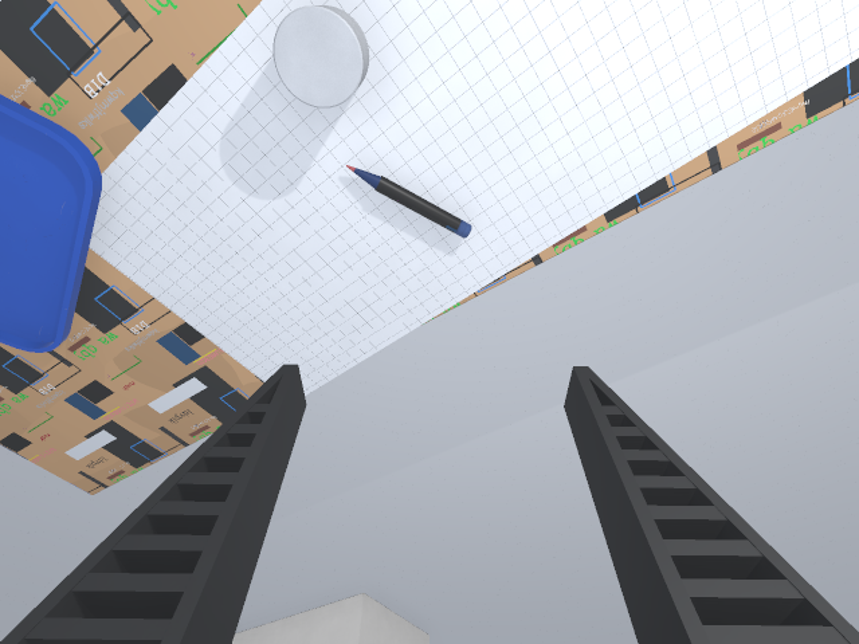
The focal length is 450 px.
How much approach distance remains between the fingertips and the cylinder?
24.7 centimetres in the pointing direction.

Determine whether the marker is within 50 centimetres of the end-effector fingertips. (Y/N)
Y

please estimate depth for point <605, 89>
Around 34.2 centimetres.

